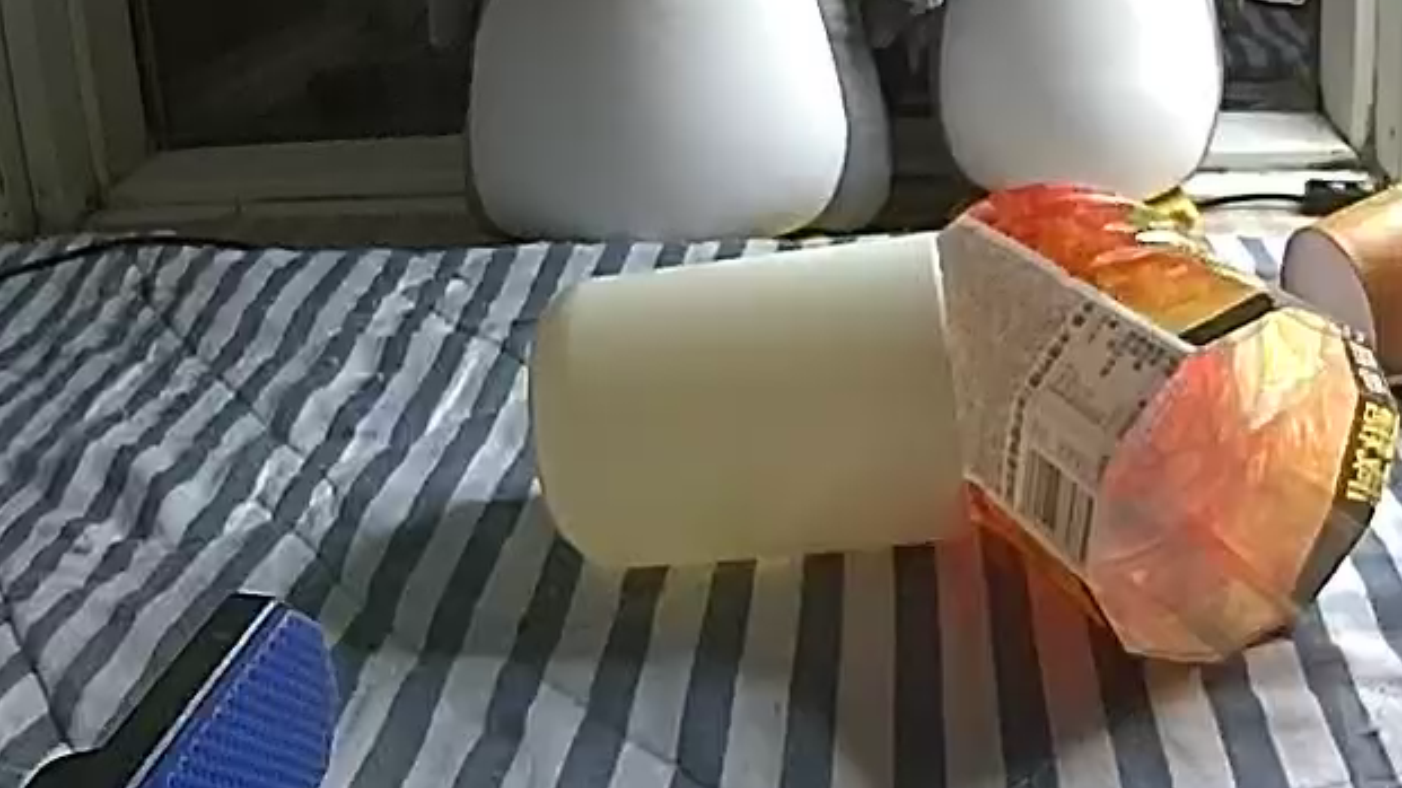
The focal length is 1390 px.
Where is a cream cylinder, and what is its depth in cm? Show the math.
Pixel: (730, 407)
Edges: (533, 433), (950, 384)
Size in pixels = sqrt((950 - 533)^2 + (433 - 384)^2) = 420 px
True size: about 9.4 cm
Distance = focal length * true size / size in pixels = 1390 * 9.4 / 420 = 31.1 cm
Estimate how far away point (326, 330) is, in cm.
46.1
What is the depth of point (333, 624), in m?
0.295
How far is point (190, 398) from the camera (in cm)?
41.1
